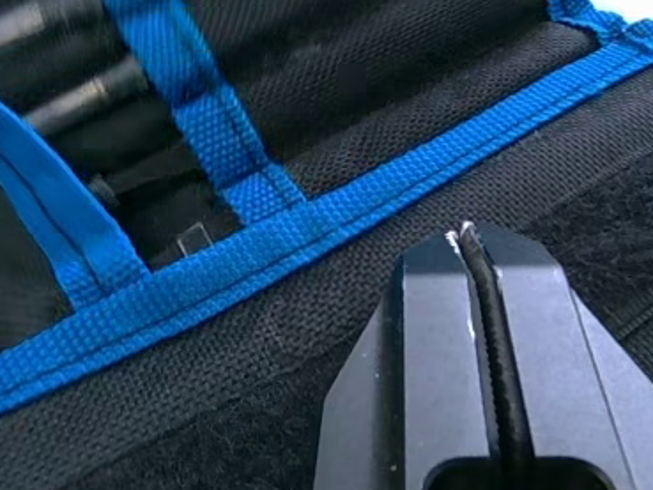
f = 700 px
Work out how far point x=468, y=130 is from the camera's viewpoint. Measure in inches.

4.4 in

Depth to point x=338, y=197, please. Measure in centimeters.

10.9 cm

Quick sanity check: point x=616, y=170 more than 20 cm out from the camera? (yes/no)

No

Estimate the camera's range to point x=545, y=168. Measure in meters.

0.107 m

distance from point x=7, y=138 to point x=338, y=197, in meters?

0.059 m

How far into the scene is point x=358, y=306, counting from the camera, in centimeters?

9.8 cm

